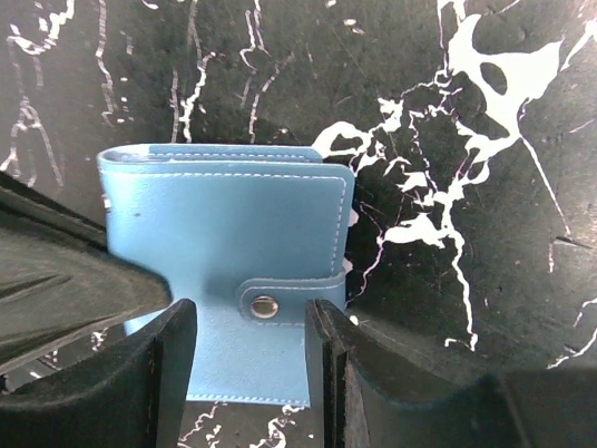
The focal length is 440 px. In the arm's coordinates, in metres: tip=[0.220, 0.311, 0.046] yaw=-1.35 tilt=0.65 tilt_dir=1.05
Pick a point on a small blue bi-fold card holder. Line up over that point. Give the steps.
Small blue bi-fold card holder: at (242, 224)
Going straight down, the gripper lands at: (256, 300)
Gap right in the image ≈ -0.005 m
Gap up in the image ≈ 0.028 m
Image right, in the arm's axes = (cos(yaw), sin(yaw)) = (cos(-1.35), sin(-1.35)) = (0.219, -0.976)
Image up, in the arm's axes = (-sin(yaw), cos(yaw)) = (0.976, 0.219)
Move = gap right × image right + gap up × image up = -0.005 × (0.219, -0.976) + 0.028 × (0.976, 0.219) = (0.026, 0.011) m
Target = tip + move = (0.220, 0.311) + (0.026, 0.011) = (0.246, 0.322) m
Length of the move = √(0.026² + 0.011²) = 0.028 m
Lined up already (within 0.02 m)? 0.028 ≥ 0.02, so no
